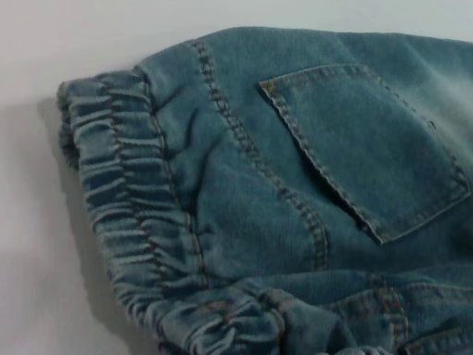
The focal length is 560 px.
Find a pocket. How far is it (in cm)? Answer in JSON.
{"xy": [373, 150], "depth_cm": 36.3}
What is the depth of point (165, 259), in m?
0.236
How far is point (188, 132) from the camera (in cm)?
28.1
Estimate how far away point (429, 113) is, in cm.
42.2
